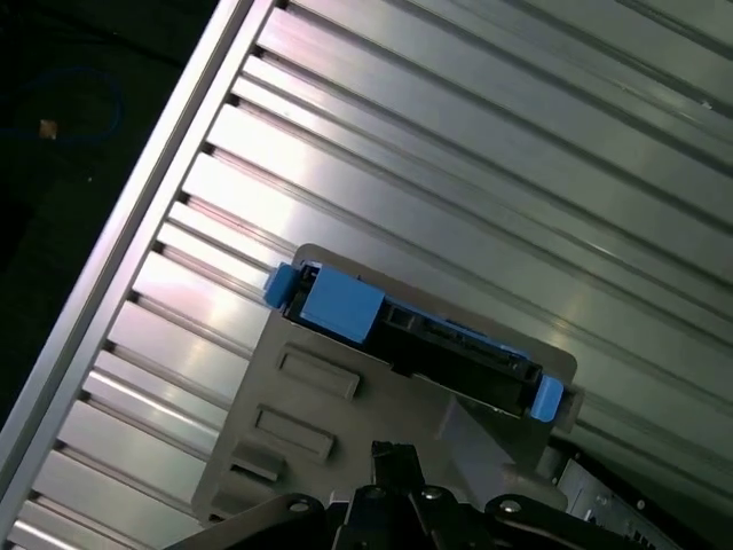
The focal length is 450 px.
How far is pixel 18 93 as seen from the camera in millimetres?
1099

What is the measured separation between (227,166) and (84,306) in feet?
0.469

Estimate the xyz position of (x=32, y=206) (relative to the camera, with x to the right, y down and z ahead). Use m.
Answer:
(-0.830, -0.183, 1.111)

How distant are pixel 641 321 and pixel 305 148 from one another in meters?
0.277

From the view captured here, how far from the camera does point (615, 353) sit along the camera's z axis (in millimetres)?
332

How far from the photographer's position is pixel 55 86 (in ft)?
3.628

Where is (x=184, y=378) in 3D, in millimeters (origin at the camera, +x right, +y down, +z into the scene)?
(-130, 70, 322)

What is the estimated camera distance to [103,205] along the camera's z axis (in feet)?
3.675

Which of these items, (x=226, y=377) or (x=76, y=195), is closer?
(x=226, y=377)

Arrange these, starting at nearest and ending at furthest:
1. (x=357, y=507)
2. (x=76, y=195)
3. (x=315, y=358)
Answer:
1. (x=357, y=507)
2. (x=315, y=358)
3. (x=76, y=195)

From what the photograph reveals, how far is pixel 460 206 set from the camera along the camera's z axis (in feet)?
1.077

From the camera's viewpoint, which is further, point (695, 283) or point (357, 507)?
point (695, 283)

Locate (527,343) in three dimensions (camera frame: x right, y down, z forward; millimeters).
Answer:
(114, 45, 322)

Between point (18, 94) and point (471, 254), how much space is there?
128.5 centimetres

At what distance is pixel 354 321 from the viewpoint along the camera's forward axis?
0.168 m

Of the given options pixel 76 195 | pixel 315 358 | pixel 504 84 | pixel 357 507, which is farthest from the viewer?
pixel 76 195

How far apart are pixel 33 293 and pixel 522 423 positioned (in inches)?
48.61

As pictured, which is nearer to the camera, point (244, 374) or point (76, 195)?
point (244, 374)

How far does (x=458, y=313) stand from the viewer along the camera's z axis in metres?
0.323

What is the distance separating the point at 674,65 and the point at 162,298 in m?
0.412

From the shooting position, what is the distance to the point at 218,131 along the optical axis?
0.325 metres

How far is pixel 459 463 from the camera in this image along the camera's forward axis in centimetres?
26.3

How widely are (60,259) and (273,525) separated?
4.165ft
